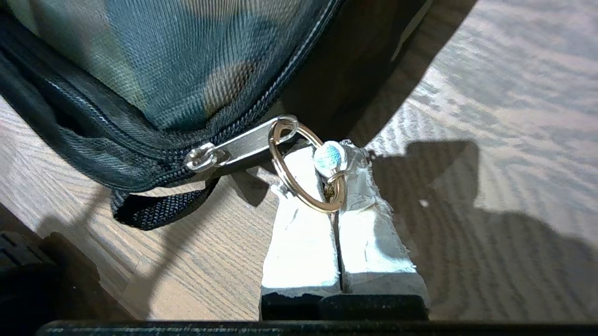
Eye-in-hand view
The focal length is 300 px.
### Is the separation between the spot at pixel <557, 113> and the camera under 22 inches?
yep

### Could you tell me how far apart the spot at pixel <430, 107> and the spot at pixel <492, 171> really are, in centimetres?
about 7.2 centimetres

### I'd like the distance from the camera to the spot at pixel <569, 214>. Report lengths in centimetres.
about 23.0 centimetres

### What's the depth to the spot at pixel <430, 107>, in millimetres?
about 247 millimetres

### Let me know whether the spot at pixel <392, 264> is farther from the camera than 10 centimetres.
nope

